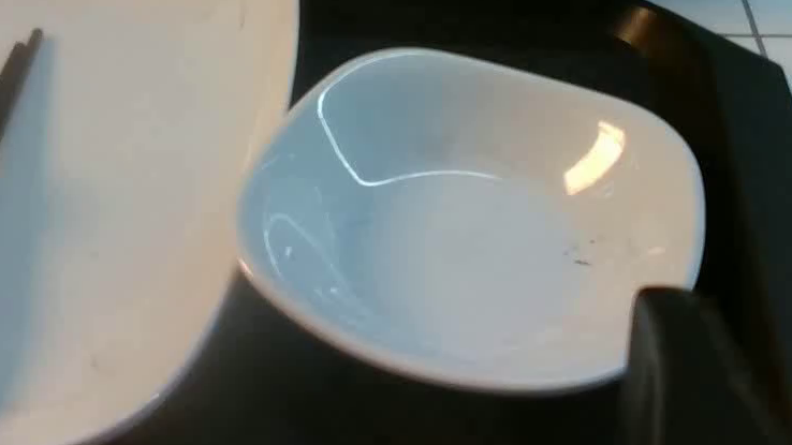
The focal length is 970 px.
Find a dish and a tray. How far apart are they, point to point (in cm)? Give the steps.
Dish: at (473, 197), depth ≈ 32.2 cm
Tray: at (278, 403), depth ≈ 25.9 cm
Gap in the image plane ≈ 7.4 cm
Depth gap = 32.2 - 25.9 = 6.3 cm
Distance = sqrt(gap in the image plane^2 + depth gap^2) = sqrt(7.4^2 + 6.3^2) = 9.7 cm
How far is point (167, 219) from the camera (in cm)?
30.1
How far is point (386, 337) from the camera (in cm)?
27.0
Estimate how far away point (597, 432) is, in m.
0.258
